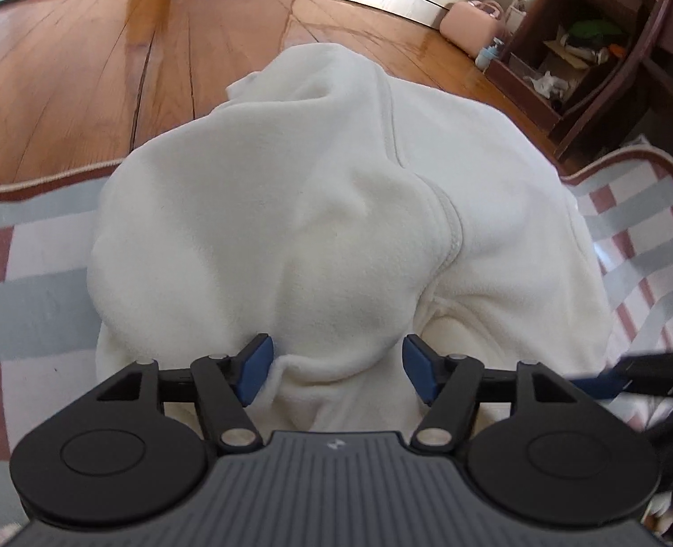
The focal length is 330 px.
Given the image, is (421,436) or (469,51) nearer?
(421,436)

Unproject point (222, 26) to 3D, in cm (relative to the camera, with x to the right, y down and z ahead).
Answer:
(-22.6, -48.2, 48.8)

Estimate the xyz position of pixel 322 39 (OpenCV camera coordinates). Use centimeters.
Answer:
(-3.0, -51.0, 59.0)

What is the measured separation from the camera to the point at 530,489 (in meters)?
0.043

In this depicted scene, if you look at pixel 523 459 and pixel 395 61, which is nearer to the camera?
pixel 523 459

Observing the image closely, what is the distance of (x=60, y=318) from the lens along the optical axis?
0.157 m

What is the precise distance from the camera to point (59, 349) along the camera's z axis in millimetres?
147

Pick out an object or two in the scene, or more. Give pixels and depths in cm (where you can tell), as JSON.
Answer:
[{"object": "checked rug", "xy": [32, 273]}, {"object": "dark wooden shelf", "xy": [566, 63], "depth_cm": 75.1}, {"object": "cream fleece garment", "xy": [312, 220]}, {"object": "pink case", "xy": [471, 19], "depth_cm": 91.7}, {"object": "wooden floor", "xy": [63, 77]}]

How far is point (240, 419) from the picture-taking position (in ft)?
0.234

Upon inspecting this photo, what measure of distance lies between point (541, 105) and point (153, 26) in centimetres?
101.5

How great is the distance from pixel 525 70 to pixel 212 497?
120.8 cm

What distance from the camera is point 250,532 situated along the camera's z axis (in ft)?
0.129

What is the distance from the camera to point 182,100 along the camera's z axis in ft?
1.092

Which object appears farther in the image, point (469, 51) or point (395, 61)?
point (469, 51)

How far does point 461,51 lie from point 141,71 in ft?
4.054

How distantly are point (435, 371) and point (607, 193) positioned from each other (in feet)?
2.541

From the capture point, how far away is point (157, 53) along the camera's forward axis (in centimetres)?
37.5

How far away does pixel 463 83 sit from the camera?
2.503ft
